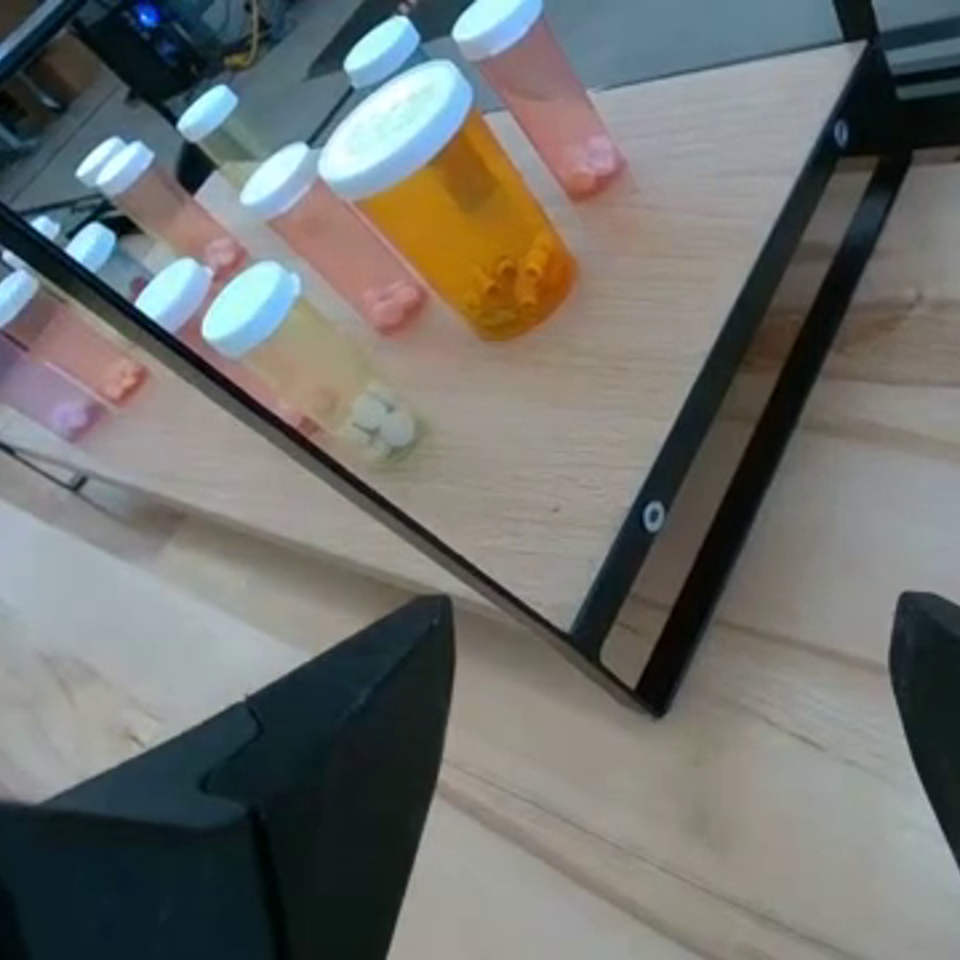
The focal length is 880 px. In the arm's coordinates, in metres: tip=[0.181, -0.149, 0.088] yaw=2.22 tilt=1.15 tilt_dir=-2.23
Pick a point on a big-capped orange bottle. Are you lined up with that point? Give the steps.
Big-capped orange bottle: pixel (446, 198)
Going straight down, the gripper lands at: (891, 861)
Error right in the image: about -0.044 m
Error up in the image: about 0.124 m
Image right, in the arm's axes = (cos(yaw), sin(yaw)) = (cos(2.22), sin(2.22)) = (-0.605, 0.797)
Image up, in the arm's axes = (-sin(yaw), cos(yaw)) = (-0.797, -0.605)
Move = error right * image right + error up * image up = -0.044 * (-0.605, 0.797) + 0.124 * (-0.797, -0.605) = (-0.072, -0.110) m
Target = tip + move = (0.181, -0.149) + (-0.072, -0.110) = (0.109, -0.259) m
Distance to move = sqrt((-0.072)^2 + (-0.110)^2) = 0.131 m
Lined up (within 0.02 m)? 0.131 >= 0.02, so no
